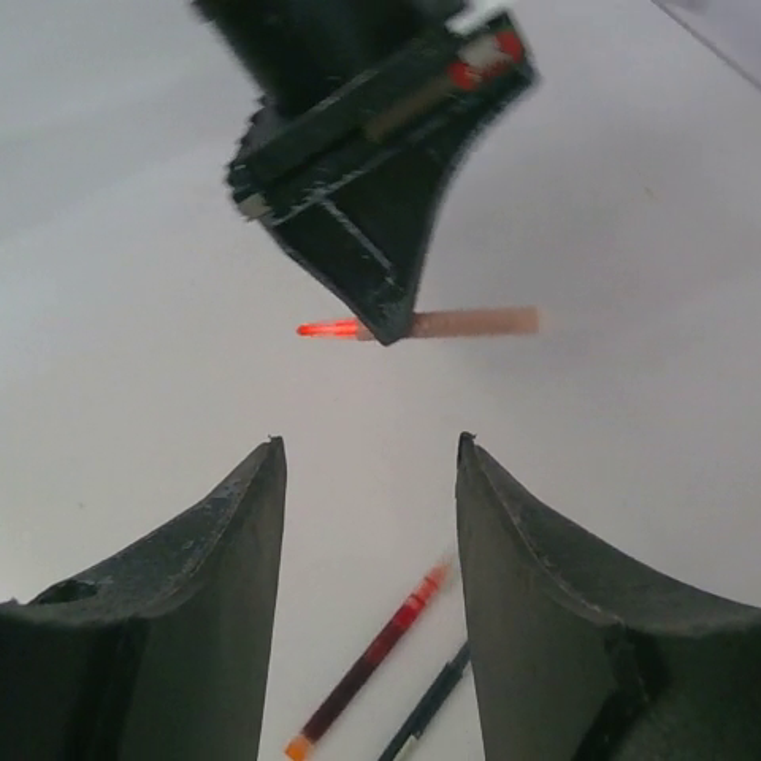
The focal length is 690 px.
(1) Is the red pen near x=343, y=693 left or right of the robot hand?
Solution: left
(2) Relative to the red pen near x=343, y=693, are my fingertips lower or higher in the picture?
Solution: Higher
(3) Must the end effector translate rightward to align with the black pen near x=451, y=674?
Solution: Yes
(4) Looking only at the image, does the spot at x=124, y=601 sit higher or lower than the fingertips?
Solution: Lower
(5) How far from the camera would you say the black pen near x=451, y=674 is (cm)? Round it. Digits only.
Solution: 33
